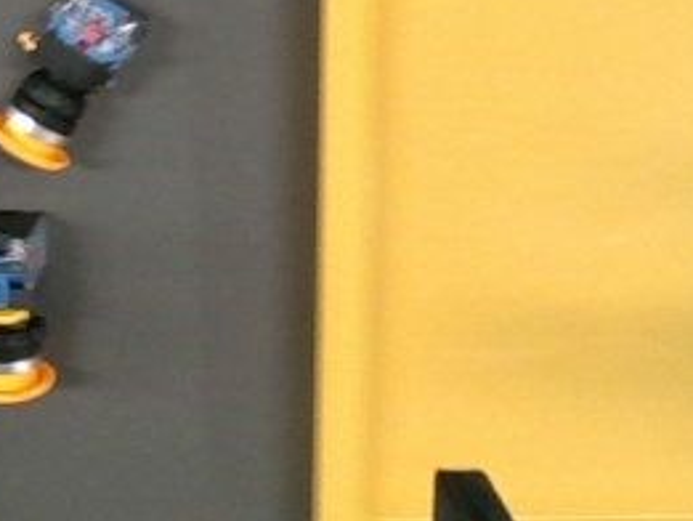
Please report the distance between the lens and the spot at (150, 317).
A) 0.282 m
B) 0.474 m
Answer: B
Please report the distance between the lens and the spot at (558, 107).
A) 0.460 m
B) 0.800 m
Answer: A
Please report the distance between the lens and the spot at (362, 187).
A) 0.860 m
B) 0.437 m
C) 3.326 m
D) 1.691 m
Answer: B
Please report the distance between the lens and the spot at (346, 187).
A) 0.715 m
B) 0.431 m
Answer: B
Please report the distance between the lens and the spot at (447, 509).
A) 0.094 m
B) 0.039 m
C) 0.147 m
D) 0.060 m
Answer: C
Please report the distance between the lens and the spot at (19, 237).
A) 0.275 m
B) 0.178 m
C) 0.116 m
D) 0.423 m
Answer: D
